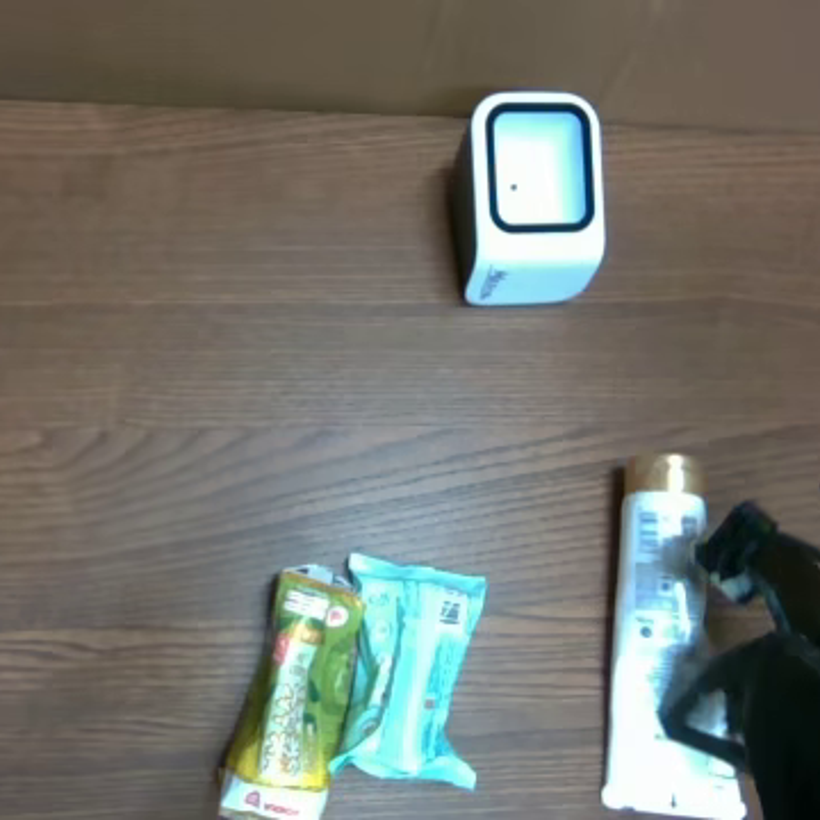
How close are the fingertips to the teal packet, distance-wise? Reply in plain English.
Close to 36.3cm.
